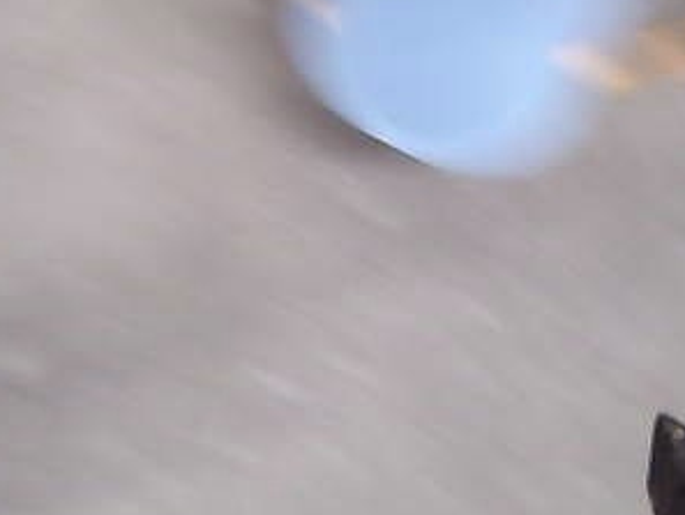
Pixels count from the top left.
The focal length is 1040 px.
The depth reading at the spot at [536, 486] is 13 inches.
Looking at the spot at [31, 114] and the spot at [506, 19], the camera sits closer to the spot at [506, 19].
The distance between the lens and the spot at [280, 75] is 14 inches.
